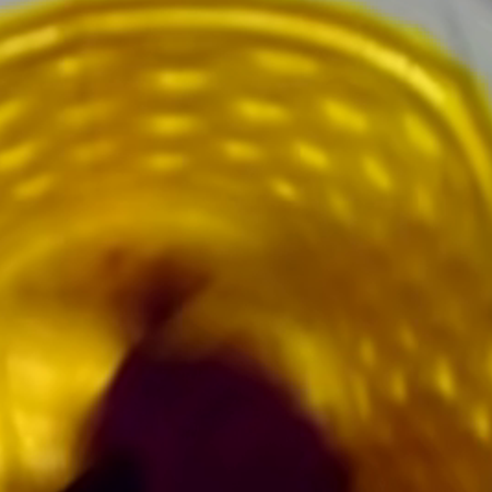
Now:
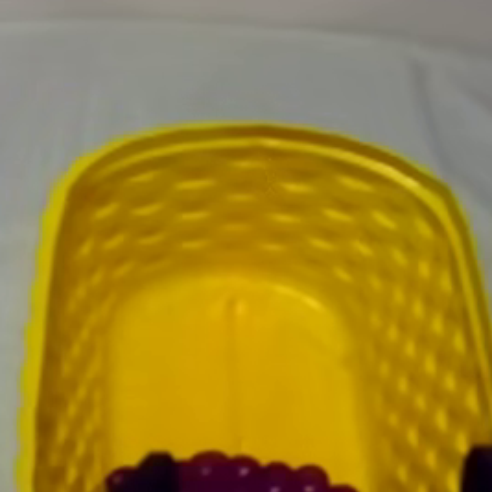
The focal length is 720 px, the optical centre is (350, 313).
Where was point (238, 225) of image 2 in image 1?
[98, 145]
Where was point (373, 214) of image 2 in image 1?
[324, 105]
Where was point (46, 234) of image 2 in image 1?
out of view
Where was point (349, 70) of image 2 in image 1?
out of view
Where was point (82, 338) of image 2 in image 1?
out of view
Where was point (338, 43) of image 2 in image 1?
out of view
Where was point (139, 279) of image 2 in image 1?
out of view
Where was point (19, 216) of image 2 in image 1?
out of view
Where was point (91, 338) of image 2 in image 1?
out of view
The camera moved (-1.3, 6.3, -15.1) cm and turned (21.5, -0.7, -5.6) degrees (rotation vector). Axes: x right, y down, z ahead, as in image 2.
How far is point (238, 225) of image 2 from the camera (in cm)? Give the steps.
Match in image 1: (98, 145)
Lens distortion: too large to triangulate
Estimated depth: about 35.3 cm
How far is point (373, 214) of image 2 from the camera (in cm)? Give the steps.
Match in image 1: (324, 105)
Lens distortion: too large to triangulate
Estimated depth: about 34.1 cm
